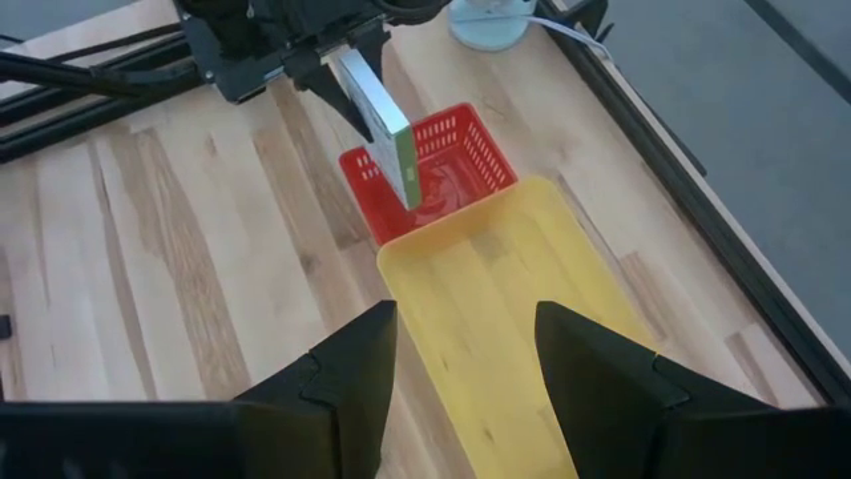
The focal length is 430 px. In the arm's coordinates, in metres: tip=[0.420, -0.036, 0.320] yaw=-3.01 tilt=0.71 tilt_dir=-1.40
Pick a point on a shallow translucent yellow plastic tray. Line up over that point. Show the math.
Shallow translucent yellow plastic tray: pixel (505, 306)
Where the gripper would land: (447, 378)
Offset right in the image ≈ 0.061 m
Offset up in the image ≈ 0.072 m
Image right, in the arm's axes = (cos(yaw), sin(yaw)) = (cos(-3.01), sin(-3.01)) = (-0.991, -0.131)
Image up, in the arm's axes = (-sin(yaw), cos(yaw)) = (0.131, -0.991)
Move = offset right × image right + offset up × image up = 0.061 × (-0.991, -0.131) + 0.072 × (0.131, -0.991) = (-0.051, -0.079) m
Goal = tip + move = (0.420, -0.036) + (-0.051, -0.079) = (0.369, -0.115) m
Length of the move = √((-0.051)² + (-0.079)²) = 0.094 m
Lined up to begin with (within 0.02 m)? 0.094 ≥ 0.02, so no
